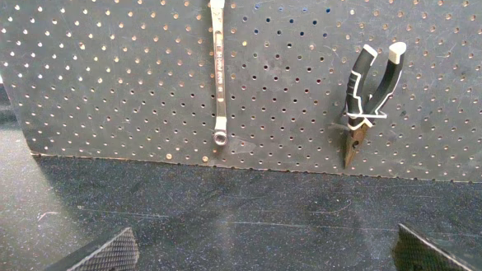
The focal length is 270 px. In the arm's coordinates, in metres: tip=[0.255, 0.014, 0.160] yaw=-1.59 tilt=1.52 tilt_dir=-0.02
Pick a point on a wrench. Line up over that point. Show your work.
Wrench: pixel (218, 68)
Spot straight below the gripper: below the picture
Offset right in the picture ≈ -0.062 m
Offset up in the picture ≈ 0.241 m
Picture right, in the arm's axes = (cos(yaw), sin(yaw)) = (cos(-1.59), sin(-1.59)) = (-0.019, -1.000)
Picture up, in the arm's axes = (-sin(yaw), cos(yaw)) = (1.000, -0.019)
Move = offset right * picture right + offset up * picture up = -0.062 * (-0.019, -1.000) + 0.241 * (1.000, -0.019) = (0.242, 0.057) m
Goal = tip + move = (0.255, 0.014) + (0.242, 0.057) = (0.497, 0.071) m
Distance to move = sqrt(0.242^2 + 0.057^2) = 0.249 m
Lined up before the move (within 0.02 m)? 0.249 >= 0.02, so no
